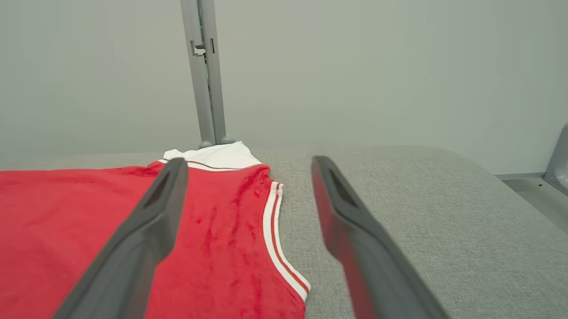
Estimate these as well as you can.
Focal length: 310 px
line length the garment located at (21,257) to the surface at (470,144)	0.996 m
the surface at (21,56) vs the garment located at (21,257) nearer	the garment located at (21,257)
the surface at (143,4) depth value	0.628 m
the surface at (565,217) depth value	0.962 m
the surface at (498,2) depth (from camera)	0.732 m
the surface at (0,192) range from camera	0.353 m
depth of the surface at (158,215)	0.077 m
